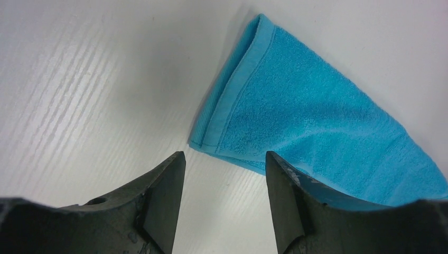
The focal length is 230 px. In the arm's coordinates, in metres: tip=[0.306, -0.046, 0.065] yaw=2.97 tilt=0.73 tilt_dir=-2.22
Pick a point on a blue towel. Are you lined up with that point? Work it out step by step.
Blue towel: pixel (285, 107)
Going straight down, the gripper lands at: (202, 136)
Gap right in the image ≈ 0.083 m
Gap up in the image ≈ 0.019 m
Image right, in the arm's axes = (cos(yaw), sin(yaw)) = (cos(2.97), sin(2.97)) = (-0.985, 0.171)
Image up, in the arm's axes = (-sin(yaw), cos(yaw)) = (-0.171, -0.985)
Move = gap right * image right + gap up * image up = 0.083 * (-0.985, 0.171) + 0.019 * (-0.171, -0.985) = (-0.085, -0.005) m
Target = tip + move = (0.306, -0.046) + (-0.085, -0.005) = (0.221, -0.051) m
Distance to move = sqrt((-0.085)^2 + (-0.005)^2) = 0.085 m
Lined up (within 0.02 m)? 0.085 >= 0.02, so no
